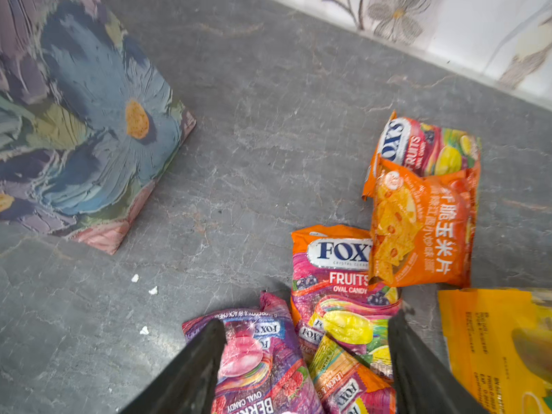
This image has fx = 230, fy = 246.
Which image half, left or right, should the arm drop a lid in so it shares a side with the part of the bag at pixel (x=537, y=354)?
right
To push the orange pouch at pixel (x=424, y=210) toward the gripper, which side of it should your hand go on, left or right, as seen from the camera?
right
